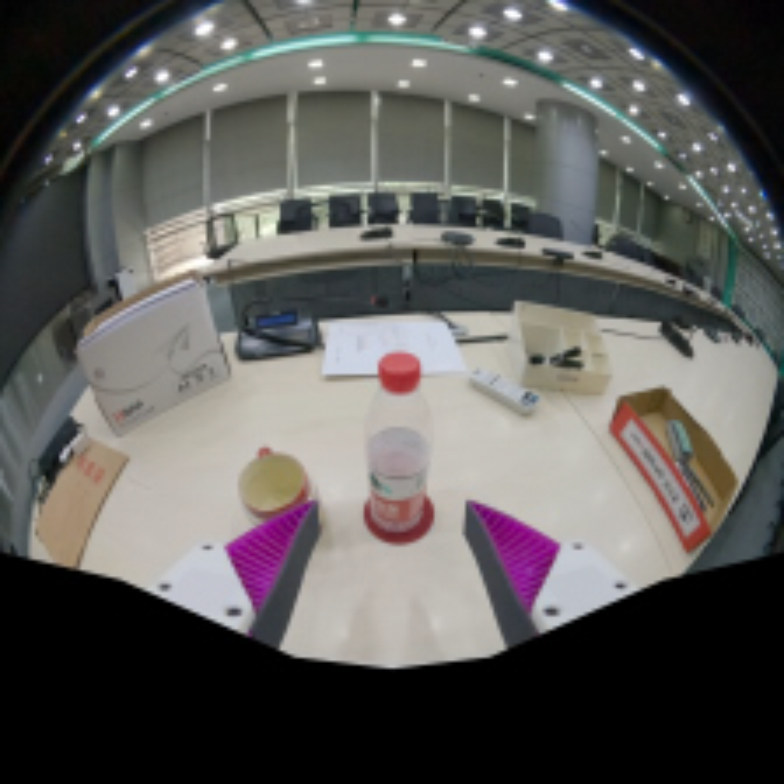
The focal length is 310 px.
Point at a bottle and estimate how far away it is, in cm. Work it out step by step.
Position in the image: (397, 428)
Endpoints: (369, 448), (428, 448)
Span in the image = 428 - 369 = 59 px
Real span ≈ 4.9 cm
Distance = focal length * real span / span in the image = 310 * 4.9 / 59 = 25.7 cm
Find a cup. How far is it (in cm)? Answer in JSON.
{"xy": [274, 484], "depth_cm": 32.2}
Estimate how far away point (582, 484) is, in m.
0.39
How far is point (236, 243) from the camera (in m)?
3.67
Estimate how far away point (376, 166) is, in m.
3.99
